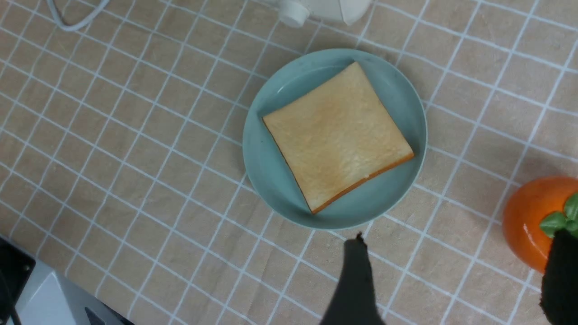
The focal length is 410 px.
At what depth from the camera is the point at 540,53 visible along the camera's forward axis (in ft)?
1.30

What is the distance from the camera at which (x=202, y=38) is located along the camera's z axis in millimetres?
494

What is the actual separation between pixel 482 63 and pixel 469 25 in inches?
1.68

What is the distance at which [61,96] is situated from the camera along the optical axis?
535mm

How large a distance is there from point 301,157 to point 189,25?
0.764ft

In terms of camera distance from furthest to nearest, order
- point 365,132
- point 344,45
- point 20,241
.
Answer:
point 20,241, point 344,45, point 365,132

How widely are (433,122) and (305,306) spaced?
224 mm

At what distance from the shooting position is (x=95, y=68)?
0.53 m

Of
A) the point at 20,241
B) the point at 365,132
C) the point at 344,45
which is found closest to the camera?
the point at 365,132

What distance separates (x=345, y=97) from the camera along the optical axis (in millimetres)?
398

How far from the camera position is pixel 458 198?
0.39m

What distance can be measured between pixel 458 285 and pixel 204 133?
31.0 cm

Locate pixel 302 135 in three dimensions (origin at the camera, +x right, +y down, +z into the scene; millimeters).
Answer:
(5, -34, 403)

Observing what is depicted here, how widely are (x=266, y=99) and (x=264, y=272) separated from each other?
0.606 feet

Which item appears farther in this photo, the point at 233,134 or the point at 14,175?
the point at 14,175

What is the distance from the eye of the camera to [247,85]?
0.47 m

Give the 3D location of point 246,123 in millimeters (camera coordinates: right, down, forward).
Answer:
(-55, -50, 438)

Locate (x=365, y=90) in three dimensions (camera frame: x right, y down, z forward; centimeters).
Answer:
(6.5, -7.7, 39.4)

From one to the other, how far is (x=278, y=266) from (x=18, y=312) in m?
0.34

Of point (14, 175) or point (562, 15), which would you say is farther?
point (14, 175)

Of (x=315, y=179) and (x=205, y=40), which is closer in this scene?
(x=315, y=179)

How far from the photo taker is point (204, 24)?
49.7 cm

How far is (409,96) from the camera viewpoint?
406 mm
